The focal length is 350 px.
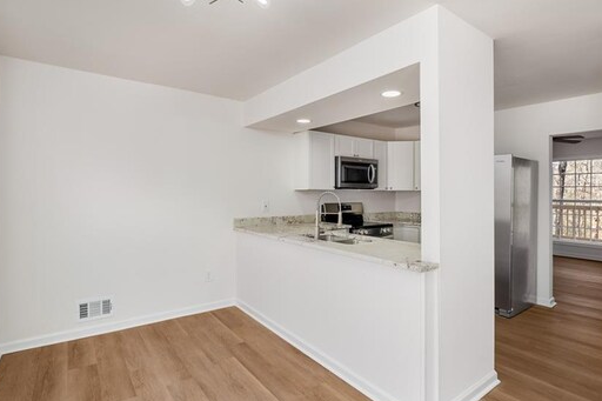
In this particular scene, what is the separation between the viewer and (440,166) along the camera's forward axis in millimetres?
2000

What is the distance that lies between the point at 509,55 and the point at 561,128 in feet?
6.20

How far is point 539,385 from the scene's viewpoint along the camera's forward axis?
240 centimetres

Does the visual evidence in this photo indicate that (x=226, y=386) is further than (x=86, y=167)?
No

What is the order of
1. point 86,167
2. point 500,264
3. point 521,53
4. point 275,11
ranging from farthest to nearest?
1. point 500,264
2. point 86,167
3. point 521,53
4. point 275,11

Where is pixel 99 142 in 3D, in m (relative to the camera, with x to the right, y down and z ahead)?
(-1.89, -0.54, 3.25)

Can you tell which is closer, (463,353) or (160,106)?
(463,353)

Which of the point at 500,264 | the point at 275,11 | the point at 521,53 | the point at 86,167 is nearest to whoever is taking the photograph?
the point at 275,11

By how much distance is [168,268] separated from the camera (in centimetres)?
364

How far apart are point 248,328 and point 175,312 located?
858 millimetres

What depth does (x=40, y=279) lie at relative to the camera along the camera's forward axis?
303 centimetres

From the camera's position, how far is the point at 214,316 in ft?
12.2

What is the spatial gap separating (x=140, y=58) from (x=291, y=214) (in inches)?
98.0

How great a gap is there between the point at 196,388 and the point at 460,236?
2.02m

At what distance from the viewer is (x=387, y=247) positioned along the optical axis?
263cm

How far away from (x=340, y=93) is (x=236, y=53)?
87 centimetres

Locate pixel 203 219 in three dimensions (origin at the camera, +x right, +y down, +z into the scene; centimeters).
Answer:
(-107, 21, 385)

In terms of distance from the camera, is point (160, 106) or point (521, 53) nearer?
point (521, 53)

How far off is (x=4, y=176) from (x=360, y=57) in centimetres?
299

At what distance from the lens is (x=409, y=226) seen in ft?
17.3

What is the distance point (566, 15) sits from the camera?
2.08 m

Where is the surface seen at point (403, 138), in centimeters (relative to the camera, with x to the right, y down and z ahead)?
(175, -106, 583)

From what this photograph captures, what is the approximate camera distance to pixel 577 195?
22.7ft
